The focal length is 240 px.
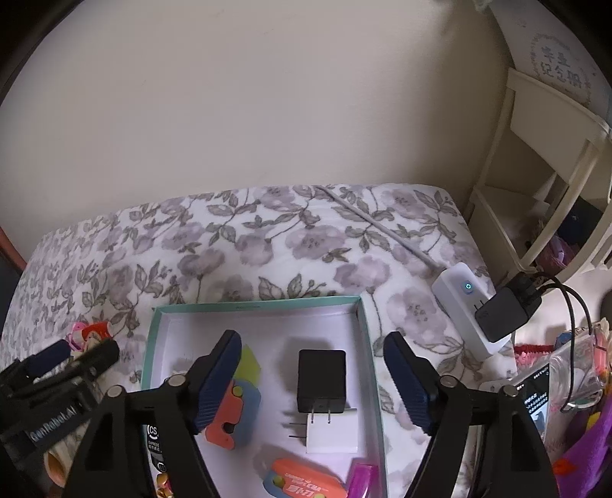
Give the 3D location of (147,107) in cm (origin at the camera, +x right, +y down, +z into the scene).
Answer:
(-29.1, -28.9, 26.7)

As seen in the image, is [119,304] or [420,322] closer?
[420,322]

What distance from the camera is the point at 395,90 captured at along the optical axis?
27.3 centimetres

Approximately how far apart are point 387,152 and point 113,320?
52.0 cm

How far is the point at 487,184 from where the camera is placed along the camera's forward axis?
36.6 centimetres

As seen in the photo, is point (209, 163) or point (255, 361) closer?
point (255, 361)

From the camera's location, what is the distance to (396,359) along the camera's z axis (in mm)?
88

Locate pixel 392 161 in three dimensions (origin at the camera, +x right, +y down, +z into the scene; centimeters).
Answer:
(14.7, -19.4, 37.2)

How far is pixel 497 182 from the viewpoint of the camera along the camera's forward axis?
0.359 metres

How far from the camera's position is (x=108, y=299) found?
271mm

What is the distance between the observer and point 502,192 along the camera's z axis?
0.373 meters

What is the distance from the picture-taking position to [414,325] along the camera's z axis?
23.9 centimetres

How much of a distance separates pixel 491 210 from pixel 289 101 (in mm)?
405

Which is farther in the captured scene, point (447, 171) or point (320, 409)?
point (447, 171)

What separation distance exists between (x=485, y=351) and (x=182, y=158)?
541 millimetres

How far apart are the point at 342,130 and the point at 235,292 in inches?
11.66

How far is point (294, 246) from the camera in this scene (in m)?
0.308
